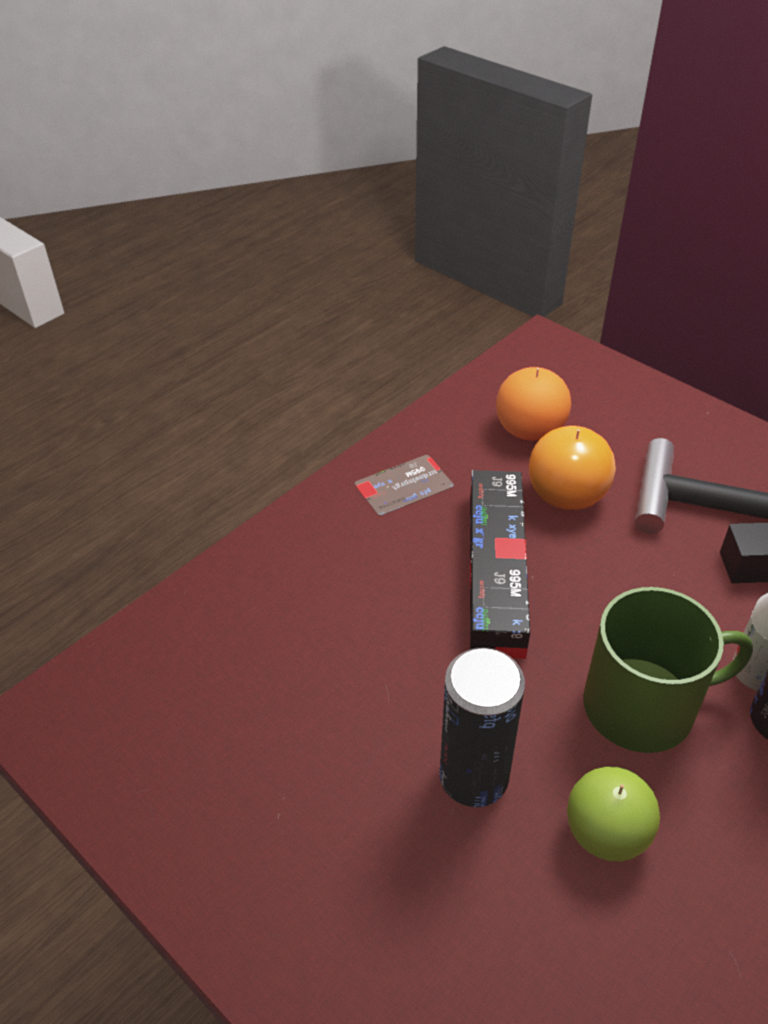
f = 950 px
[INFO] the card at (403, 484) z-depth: 95.6 cm.
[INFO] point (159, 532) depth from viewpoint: 202.3 cm.
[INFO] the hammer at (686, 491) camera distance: 91.6 cm.
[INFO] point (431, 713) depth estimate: 77.1 cm.
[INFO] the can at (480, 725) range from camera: 62.9 cm.
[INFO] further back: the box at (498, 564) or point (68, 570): Point (68, 570).
